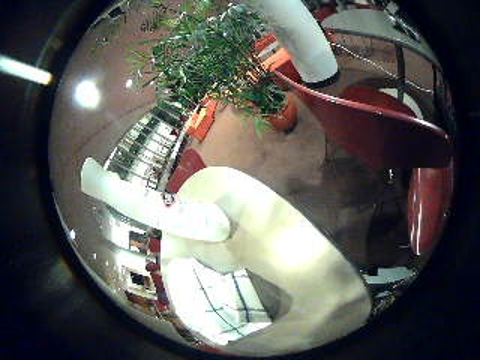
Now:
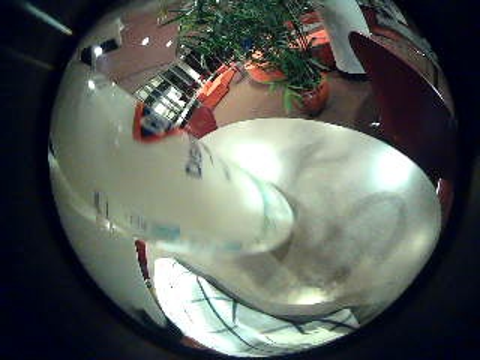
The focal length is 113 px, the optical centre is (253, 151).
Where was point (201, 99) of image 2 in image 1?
[190, 132]
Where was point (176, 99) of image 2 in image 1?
[167, 134]
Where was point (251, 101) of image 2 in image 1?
[234, 128]
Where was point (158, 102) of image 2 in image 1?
[150, 140]
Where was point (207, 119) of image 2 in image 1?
[194, 158]
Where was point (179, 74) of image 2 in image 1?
[165, 109]
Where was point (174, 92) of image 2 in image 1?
[164, 127]
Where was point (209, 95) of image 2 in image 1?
[197, 127]
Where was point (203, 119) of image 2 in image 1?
[190, 159]
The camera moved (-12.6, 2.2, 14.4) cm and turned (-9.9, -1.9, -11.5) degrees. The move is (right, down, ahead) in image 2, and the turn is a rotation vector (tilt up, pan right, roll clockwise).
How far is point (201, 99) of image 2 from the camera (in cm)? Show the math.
In image 1: (190, 132)
Lens distortion: too large to triangulate
Depth by eye ≈ 321.6 cm
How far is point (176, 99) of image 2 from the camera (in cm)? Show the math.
In image 1: (167, 134)
Lens distortion: too large to triangulate
Depth by eye ≈ 455.3 cm
